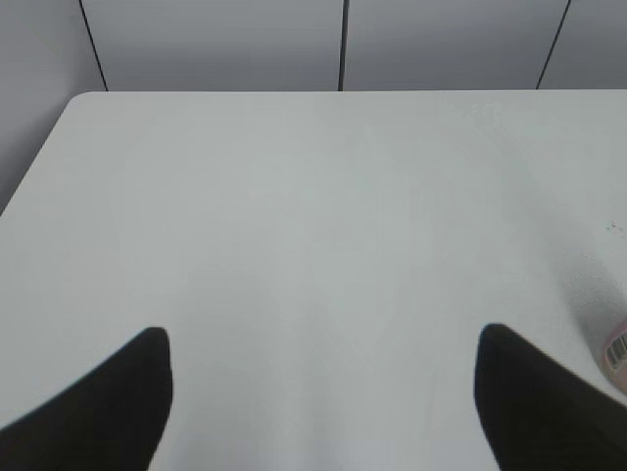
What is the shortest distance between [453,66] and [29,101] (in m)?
0.651

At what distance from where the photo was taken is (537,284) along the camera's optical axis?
0.482 metres

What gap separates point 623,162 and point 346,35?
0.442 meters

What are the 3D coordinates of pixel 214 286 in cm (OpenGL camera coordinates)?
(-9.7, -6.5, -47.1)

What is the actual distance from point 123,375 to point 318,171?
1.710ft

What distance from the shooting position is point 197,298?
46.0cm

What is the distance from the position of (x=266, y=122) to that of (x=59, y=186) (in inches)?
10.87

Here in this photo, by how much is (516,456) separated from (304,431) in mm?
305

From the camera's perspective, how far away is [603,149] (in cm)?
64.7

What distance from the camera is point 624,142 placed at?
25.96 inches

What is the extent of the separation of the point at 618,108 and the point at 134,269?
0.708 metres

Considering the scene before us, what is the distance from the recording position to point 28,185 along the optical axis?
0.575 meters

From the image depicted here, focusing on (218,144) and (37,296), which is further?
(218,144)

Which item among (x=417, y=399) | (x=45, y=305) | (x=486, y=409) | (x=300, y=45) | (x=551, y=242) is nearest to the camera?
(x=486, y=409)

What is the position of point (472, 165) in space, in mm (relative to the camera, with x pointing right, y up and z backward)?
(203, 69, -618)

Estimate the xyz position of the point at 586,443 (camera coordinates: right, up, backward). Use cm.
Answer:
(4.3, -3.5, -7.6)

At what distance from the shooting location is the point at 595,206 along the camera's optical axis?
22.27 inches

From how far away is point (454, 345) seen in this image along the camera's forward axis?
429 millimetres

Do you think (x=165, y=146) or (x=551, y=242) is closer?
(x=551, y=242)

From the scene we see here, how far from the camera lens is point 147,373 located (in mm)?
101

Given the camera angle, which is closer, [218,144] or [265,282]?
[265,282]

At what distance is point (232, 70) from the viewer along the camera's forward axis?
823mm

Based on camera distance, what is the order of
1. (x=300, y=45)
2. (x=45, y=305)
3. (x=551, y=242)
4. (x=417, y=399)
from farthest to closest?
(x=300, y=45)
(x=551, y=242)
(x=45, y=305)
(x=417, y=399)
